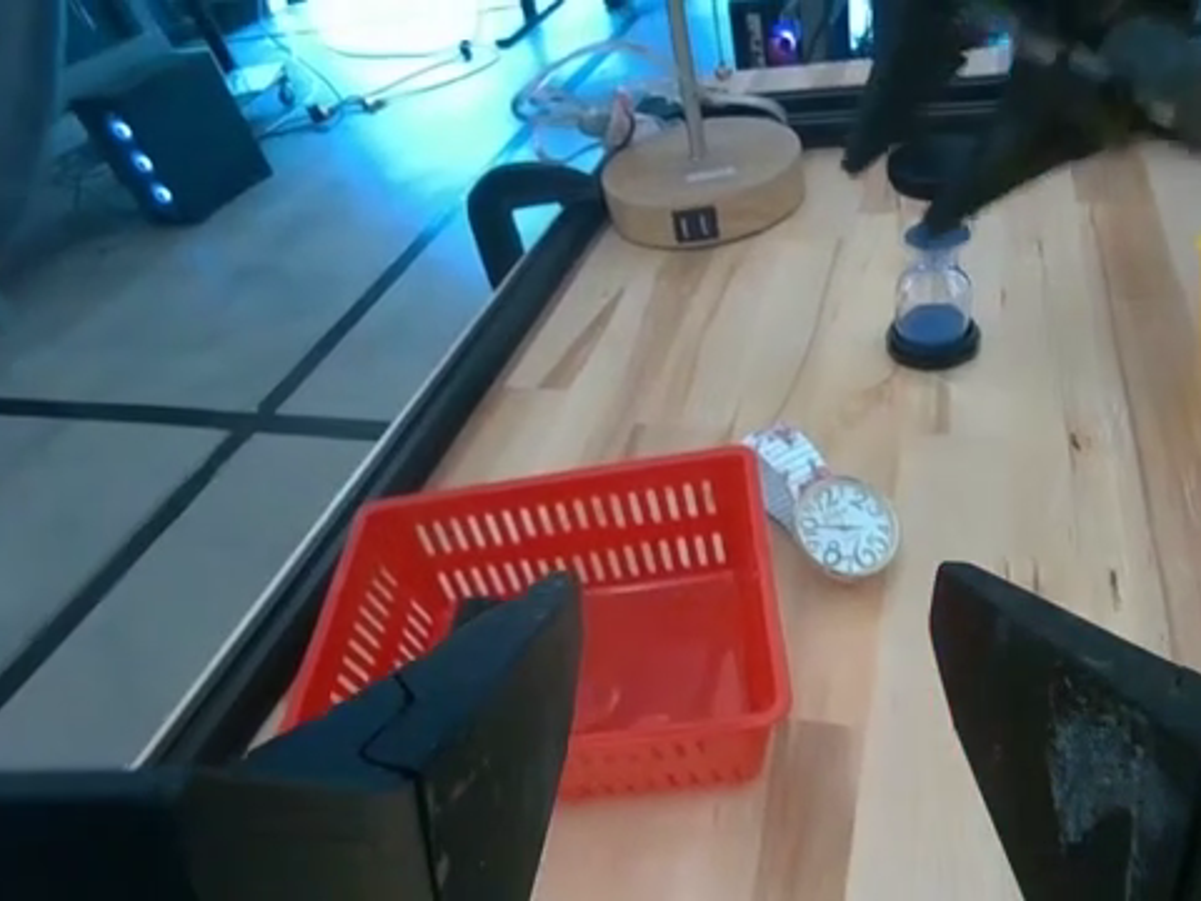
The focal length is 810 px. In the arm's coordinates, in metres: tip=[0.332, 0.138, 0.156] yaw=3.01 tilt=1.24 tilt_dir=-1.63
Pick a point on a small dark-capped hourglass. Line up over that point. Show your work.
Small dark-capped hourglass: at (932, 299)
Where the gripper would land: below the image
Error right in the image ≈ 0.081 m
Error up in the image ≈ 0.278 m
Image right, in the arm's axes = (cos(yaw), sin(yaw)) = (cos(3.01), sin(3.01)) = (-0.991, 0.131)
Image up, in the arm's axes = (-sin(yaw), cos(yaw)) = (-0.131, -0.991)
Move = error right × image right + error up × image up = 0.081 × (-0.991, 0.131) + 0.278 × (-0.131, -0.991) = (-0.117, -0.265) m
New position = tip + move = (0.332, 0.138) + (-0.117, -0.265) = (0.215, -0.127) m
Length of the move = √((-0.117)² + (-0.265)²) = 0.290 m
Lined up before moving (within 0.02 m)? 0.290 ≥ 0.02, so no
